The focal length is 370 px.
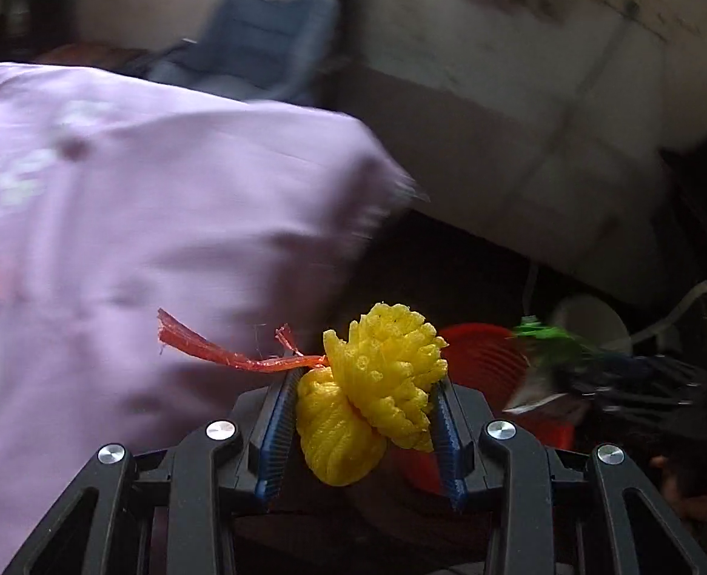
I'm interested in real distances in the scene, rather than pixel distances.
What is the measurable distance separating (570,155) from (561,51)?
0.971 ft

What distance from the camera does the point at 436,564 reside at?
40.3 centimetres

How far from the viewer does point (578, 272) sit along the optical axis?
1.110 meters

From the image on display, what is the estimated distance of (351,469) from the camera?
0.096 meters

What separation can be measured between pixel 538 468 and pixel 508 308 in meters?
1.203

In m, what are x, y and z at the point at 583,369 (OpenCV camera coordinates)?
(0.165, 0.062, 0.229)

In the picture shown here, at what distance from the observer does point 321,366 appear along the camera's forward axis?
0.372ft

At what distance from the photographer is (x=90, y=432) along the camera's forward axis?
118 millimetres

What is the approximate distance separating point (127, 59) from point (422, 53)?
107.4 cm

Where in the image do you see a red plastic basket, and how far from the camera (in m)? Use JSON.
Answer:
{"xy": [483, 356], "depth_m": 0.451}

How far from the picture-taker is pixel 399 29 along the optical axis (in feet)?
2.596

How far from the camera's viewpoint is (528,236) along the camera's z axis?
109.9cm

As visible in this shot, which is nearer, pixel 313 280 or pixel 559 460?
pixel 559 460

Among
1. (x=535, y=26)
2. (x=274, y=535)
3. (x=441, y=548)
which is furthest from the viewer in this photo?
(x=535, y=26)

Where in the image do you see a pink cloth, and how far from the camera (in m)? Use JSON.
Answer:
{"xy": [119, 241], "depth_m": 0.187}

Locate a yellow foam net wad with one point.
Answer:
[374, 393]

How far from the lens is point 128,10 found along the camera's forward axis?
0.943 metres

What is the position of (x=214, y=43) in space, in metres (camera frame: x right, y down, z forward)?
(-0.399, -0.680, 0.838)

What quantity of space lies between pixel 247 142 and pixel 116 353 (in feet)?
0.563

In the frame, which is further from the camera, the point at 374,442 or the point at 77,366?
the point at 77,366
